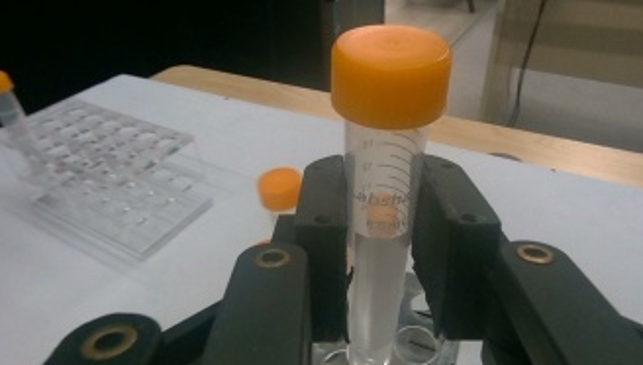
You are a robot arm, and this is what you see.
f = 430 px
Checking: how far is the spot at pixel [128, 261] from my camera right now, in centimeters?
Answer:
It's 34 cm away.
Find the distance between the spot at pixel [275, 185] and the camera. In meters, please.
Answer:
Close to 0.19 m.
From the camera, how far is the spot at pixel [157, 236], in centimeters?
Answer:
It's 36 cm away.
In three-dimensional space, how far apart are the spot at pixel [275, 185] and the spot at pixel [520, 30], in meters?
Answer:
Around 1.49 m.
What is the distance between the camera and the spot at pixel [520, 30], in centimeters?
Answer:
Roughly 141 cm.
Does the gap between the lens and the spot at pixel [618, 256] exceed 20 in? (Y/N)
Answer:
N
